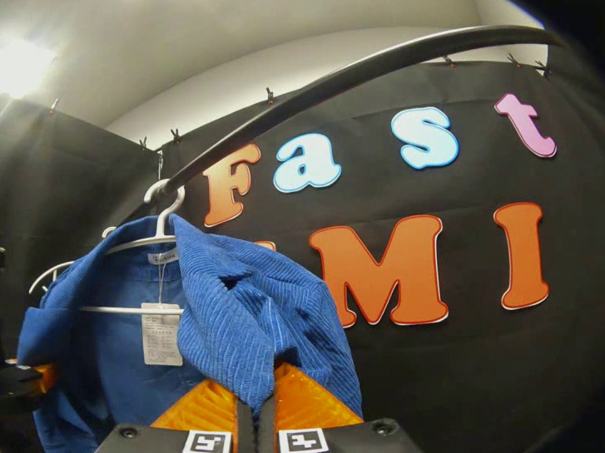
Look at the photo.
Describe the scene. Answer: A garment hangs on a white hanger from a dark rail, with a tag dangling inside it. Behind it is a black backdrop decorated with large colorful letters. Orange gripper fingers with black-and-white markers reach in from the bottom.
Report the point-to-point distance between the dark curved rail seen at (350, 75) and the point at (45, 192). [inches] Answer: 45 inches
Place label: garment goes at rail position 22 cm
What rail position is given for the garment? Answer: 22 cm
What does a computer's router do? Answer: Directs data between networks
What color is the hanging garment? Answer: Blue
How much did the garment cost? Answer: I can't tell its price from the photo.
I'd like the distance from the camera to the point at (54, 251). [inches] Answer: 26 inches
More than 180 inches between the camera and the point at (63, 95)? Yes or no? Answer: No
